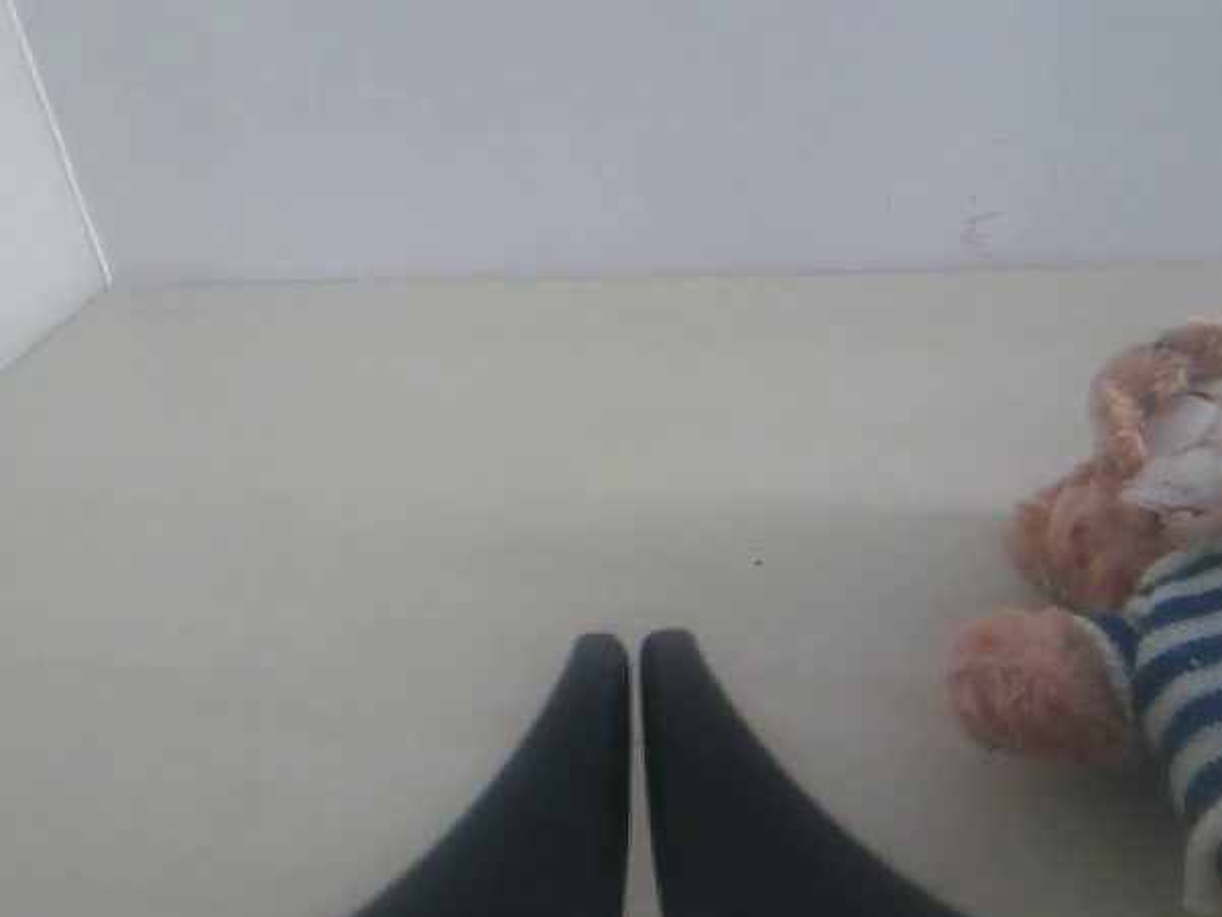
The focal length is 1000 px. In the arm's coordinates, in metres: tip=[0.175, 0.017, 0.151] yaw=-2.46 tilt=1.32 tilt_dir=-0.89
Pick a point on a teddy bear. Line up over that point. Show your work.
Teddy bear: at (1184, 592)
Where the gripper would land: below the image
Offset right in the image ≈ 0.162 m
Offset up in the image ≈ 0.139 m
Image right, in the arm's axes = (cos(yaw), sin(yaw)) = (cos(-2.46), sin(-2.46)) = (-0.777, -0.630)
Image up, in the arm's axes = (-sin(yaw), cos(yaw)) = (0.630, -0.777)
Move = offset right × image right + offset up × image up = 0.162 × (-0.777, -0.630) + 0.139 × (0.630, -0.777) = (-0.038, -0.210) m
Goal = tip + move = (0.175, 0.017) + (-0.038, -0.210) = (0.137, -0.193) m
Distance to move = √((-0.038)² + (-0.210)²) = 0.213 m
Lined up before moving (within 0.02 m)? 0.213 ≥ 0.02, so no
